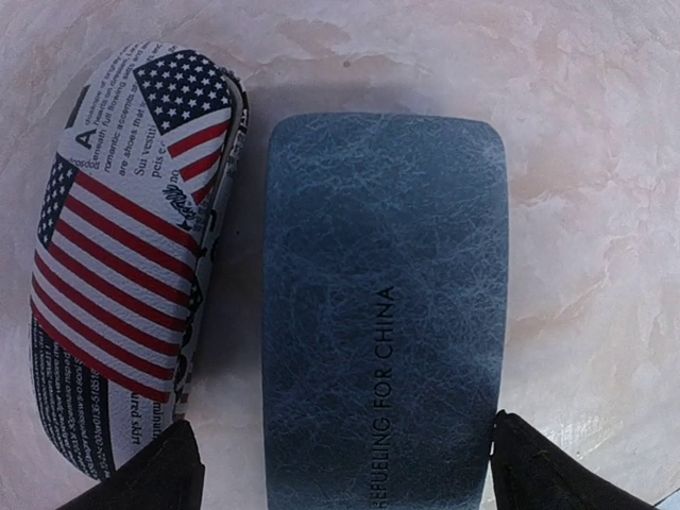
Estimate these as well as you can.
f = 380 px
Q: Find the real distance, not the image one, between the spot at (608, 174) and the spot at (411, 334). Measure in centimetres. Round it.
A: About 11 cm.
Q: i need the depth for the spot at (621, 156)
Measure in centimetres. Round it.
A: About 12 cm.
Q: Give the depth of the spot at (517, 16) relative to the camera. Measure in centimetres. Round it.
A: About 13 cm.
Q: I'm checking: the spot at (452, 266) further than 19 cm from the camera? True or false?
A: False.
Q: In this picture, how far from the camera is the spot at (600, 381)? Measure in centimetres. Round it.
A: About 12 cm.
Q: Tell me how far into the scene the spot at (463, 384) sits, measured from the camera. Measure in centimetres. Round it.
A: About 9 cm.
